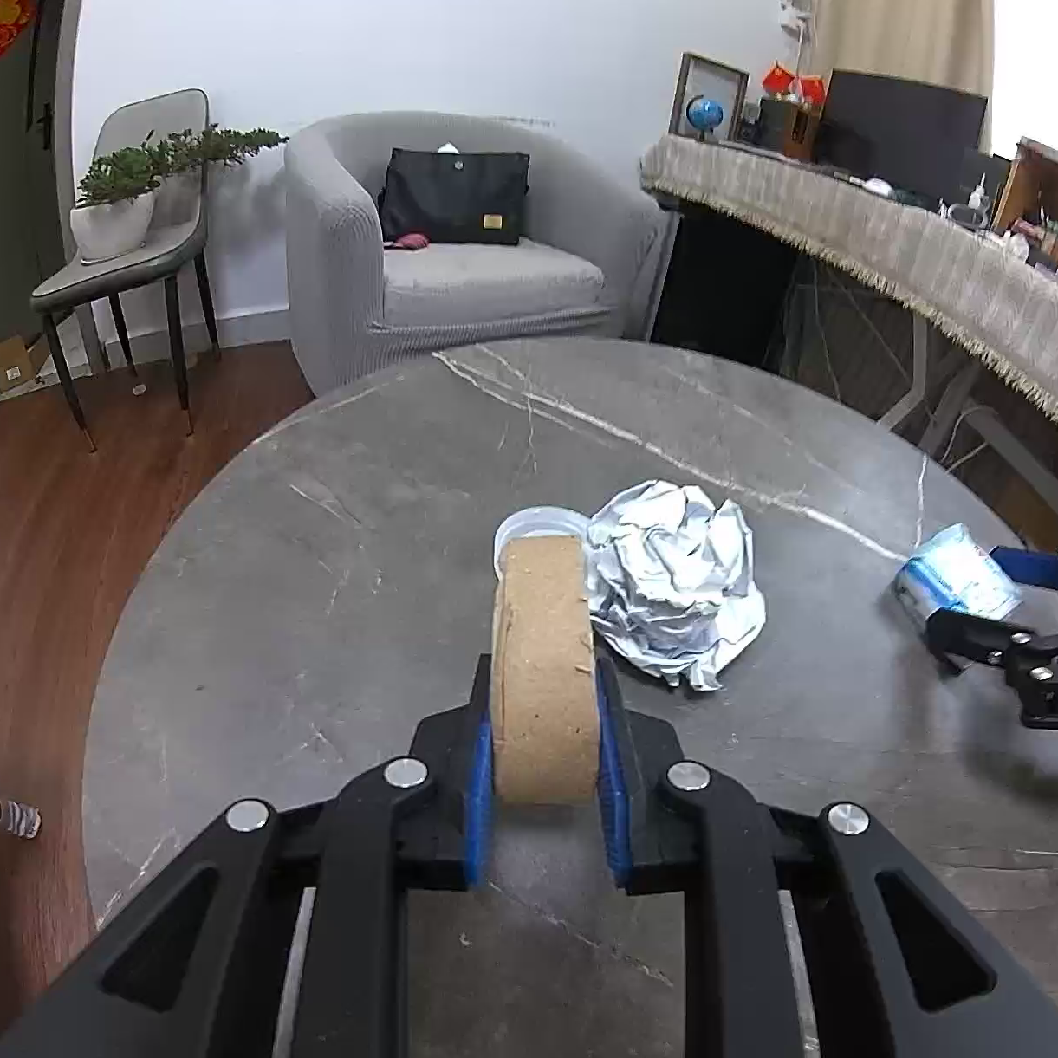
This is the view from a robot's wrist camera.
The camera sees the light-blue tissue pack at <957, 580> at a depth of 19cm.
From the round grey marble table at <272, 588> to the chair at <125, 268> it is 110cm.
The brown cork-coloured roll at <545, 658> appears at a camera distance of 10cm.
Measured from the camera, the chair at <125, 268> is 72cm away.
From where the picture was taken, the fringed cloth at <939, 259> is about 61cm away.
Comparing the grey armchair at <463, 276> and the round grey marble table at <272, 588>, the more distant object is the grey armchair.
